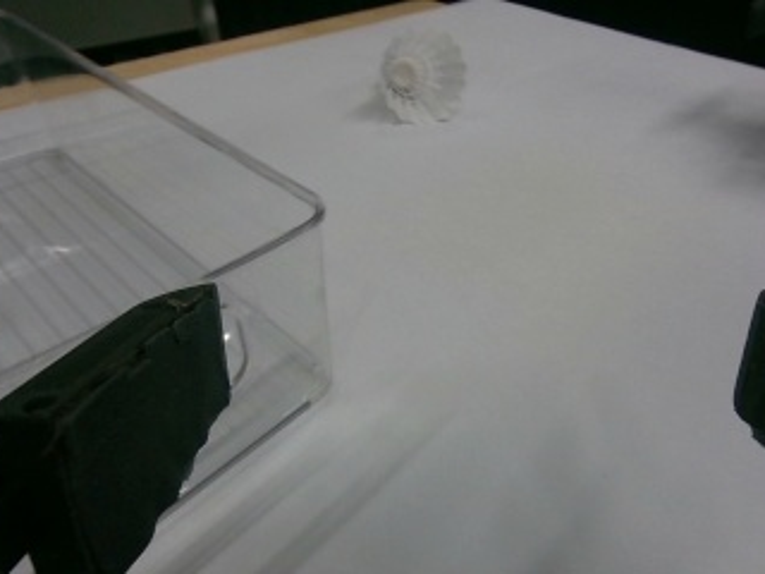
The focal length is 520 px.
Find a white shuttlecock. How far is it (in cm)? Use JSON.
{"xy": [424, 63], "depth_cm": 35.6}
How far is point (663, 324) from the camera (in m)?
0.235
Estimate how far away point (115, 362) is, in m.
0.065
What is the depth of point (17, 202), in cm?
26.7
